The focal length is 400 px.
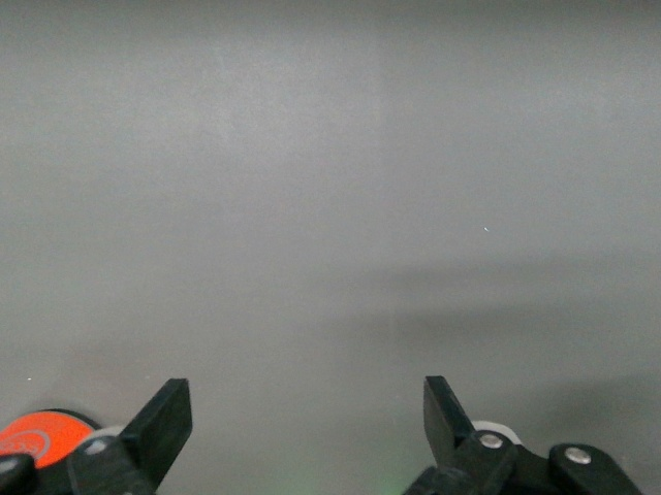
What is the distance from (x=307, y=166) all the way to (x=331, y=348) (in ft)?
0.867

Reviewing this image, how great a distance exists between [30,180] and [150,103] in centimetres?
20.5

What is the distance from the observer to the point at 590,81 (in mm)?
515

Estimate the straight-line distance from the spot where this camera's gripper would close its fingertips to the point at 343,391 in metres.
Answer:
0.465

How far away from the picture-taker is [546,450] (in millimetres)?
615

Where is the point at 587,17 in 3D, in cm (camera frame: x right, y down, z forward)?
(31.9, -29.7, 50.1)

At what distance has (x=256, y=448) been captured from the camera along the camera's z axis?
62.5cm

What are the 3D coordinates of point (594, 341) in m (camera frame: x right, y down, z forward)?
(0.382, 0.132, 0.582)

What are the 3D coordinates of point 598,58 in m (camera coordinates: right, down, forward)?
(0.340, -0.249, 0.510)

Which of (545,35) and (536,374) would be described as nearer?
(545,35)

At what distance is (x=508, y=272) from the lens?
565mm

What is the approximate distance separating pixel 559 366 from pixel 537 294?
0.392 feet

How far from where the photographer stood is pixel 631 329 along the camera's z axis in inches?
22.72

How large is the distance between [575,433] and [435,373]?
241 millimetres

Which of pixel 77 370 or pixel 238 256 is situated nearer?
pixel 238 256

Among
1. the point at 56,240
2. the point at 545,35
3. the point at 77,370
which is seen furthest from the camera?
the point at 77,370

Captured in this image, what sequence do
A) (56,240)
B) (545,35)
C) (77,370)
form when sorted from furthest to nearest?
(77,370)
(56,240)
(545,35)

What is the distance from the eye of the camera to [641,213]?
1.793 feet

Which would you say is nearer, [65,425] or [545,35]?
[545,35]

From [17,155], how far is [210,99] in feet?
0.923

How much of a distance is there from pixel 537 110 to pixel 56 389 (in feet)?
2.651

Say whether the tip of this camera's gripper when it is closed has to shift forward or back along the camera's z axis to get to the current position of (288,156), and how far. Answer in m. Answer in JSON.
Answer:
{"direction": "forward", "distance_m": 0.376}

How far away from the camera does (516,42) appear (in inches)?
19.99

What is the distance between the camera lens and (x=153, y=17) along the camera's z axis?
510 millimetres

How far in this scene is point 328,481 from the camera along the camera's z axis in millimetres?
634

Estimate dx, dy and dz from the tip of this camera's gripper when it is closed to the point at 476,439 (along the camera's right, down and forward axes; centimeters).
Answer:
(4.9, -1.1, -5.7)

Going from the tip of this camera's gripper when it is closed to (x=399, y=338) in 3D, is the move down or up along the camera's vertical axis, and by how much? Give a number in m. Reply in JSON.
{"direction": "down", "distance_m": 0.065}
